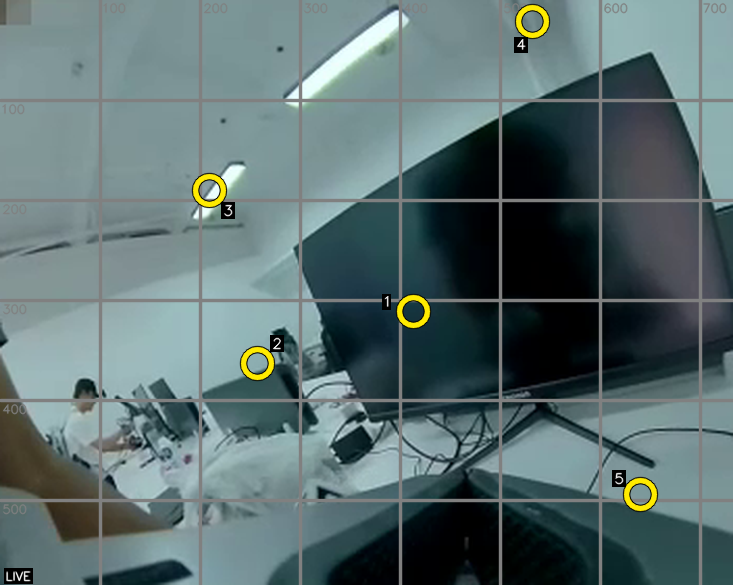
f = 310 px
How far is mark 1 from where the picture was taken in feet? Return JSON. {"answer_ft": 1.6}
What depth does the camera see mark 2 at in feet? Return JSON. {"answer_ft": 14.6}
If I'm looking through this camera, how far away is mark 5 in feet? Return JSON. {"answer_ft": 0.7}
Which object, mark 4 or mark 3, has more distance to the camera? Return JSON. {"answer": "mark 3"}
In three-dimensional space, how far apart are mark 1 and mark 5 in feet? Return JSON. {"answer_ft": 1.3}
